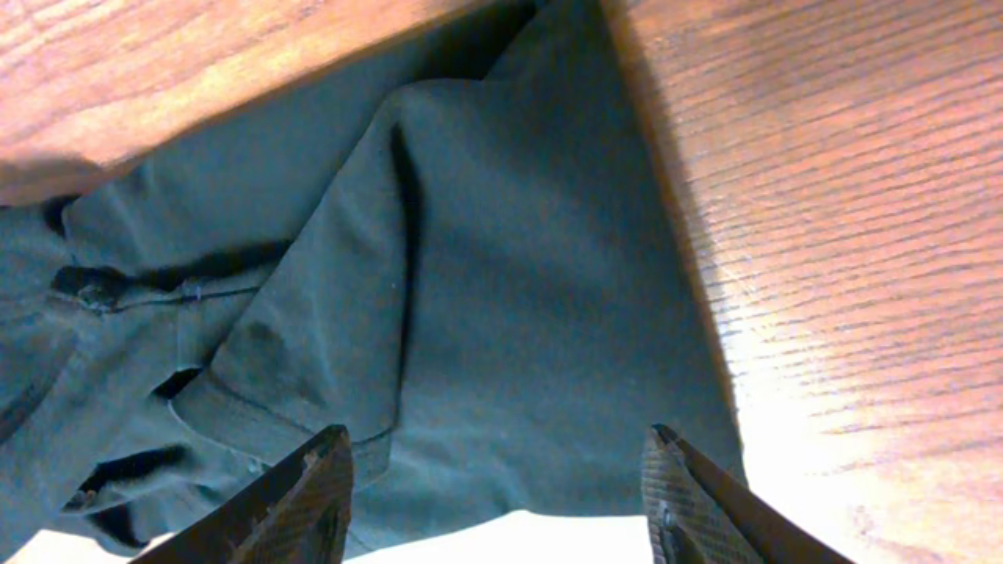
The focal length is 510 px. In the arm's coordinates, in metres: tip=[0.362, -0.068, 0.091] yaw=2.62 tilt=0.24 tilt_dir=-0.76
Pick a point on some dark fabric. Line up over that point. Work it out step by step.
Dark fabric: pixel (378, 263)
Where the gripper would land: (558, 284)
Offset right in the picture ~ -0.064 m
Offset up in the picture ~ 0.006 m
Picture right, in the arm's axes = (cos(yaw), sin(yaw)) = (cos(2.62), sin(2.62)) = (-0.867, 0.498)
Picture up, in the arm's axes = (-sin(yaw), cos(yaw)) = (-0.498, -0.867)
Move = offset right * picture right + offset up * picture up = -0.064 * (-0.867, 0.498) + 0.006 * (-0.498, -0.867) = (0.053, -0.037) m
New position = tip + move = (0.362, -0.068) + (0.053, -0.037) = (0.415, -0.105) m
Length of the move = sqrt(0.053**2 + (-0.037)**2) = 0.065 m
Already lined up (within 0.02 m)? 0.065 >= 0.02, so no
